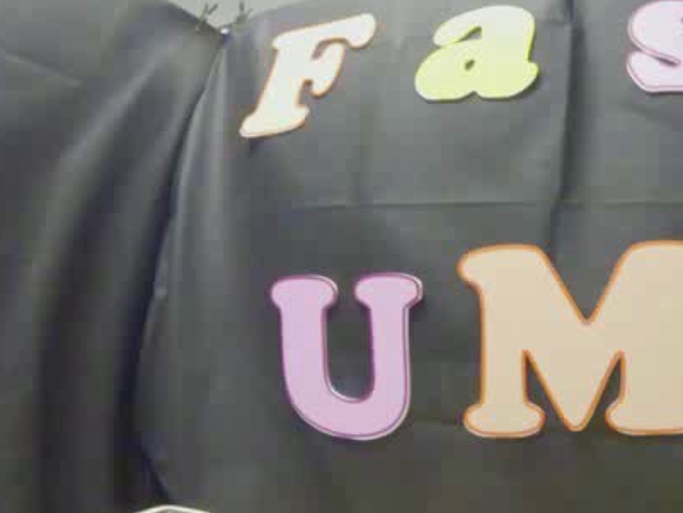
pixel (172, 128) camera range ... 123.0cm
pixel (511, 466) distance to camera ... 71.0cm
measured depth of pixel (556, 133) ... 78.8cm
distance from pixel (556, 133) to pixel (172, 128) ... 85.8cm
